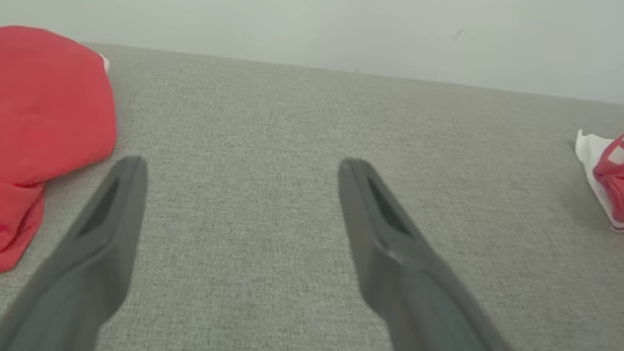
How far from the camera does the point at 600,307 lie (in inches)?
10.60

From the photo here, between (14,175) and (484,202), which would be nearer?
(14,175)

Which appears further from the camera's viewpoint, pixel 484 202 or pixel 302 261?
pixel 484 202

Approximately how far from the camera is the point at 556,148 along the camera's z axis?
0.401m

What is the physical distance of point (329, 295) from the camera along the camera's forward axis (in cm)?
23.5

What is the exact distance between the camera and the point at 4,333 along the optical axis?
6.1 centimetres

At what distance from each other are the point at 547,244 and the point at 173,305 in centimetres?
21.6

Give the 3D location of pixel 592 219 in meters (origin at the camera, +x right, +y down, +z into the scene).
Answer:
(0.173, 0.027, 0.328)

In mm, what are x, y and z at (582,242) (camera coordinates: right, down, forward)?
(156, 39, 307)

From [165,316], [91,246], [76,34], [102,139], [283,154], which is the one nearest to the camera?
[91,246]

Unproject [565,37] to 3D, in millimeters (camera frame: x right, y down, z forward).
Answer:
(331, -183, 678)

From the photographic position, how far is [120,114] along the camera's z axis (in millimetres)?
322

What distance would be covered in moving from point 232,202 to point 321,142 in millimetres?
94

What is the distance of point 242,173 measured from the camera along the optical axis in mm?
293

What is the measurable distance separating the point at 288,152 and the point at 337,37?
0.361 m

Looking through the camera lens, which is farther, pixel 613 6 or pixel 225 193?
pixel 613 6

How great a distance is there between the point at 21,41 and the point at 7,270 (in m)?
0.197

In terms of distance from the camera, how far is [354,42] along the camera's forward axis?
2.109 ft

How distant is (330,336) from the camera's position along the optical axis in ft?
0.719

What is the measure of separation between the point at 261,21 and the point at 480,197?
397mm

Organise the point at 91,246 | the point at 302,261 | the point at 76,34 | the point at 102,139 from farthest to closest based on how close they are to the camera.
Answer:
the point at 76,34 → the point at 102,139 → the point at 302,261 → the point at 91,246

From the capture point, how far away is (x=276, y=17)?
0.609 m

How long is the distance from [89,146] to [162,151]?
47 millimetres
